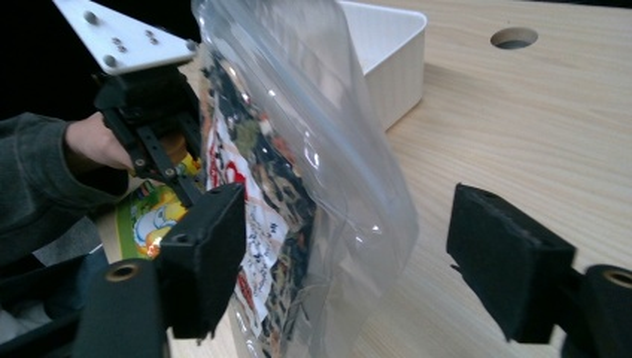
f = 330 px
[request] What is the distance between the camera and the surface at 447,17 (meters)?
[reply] 0.462 m.
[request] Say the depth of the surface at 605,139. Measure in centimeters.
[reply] Close to 27.0 cm.
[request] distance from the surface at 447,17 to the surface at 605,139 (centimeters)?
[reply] Roughly 28.2 cm in a straight line.
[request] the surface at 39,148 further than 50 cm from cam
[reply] no
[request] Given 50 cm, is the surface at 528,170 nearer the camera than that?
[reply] yes
